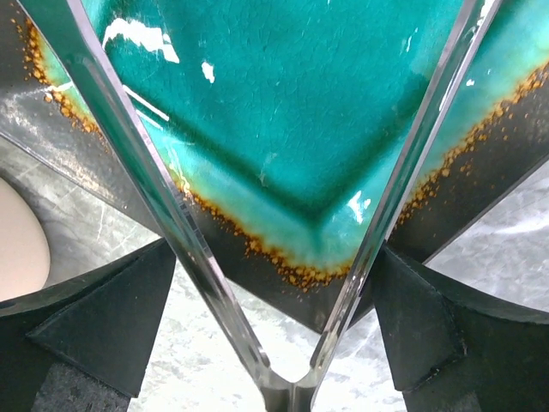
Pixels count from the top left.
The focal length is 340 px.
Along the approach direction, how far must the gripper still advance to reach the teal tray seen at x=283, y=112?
3.7 cm
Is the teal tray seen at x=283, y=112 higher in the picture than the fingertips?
yes
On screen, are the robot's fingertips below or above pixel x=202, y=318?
above
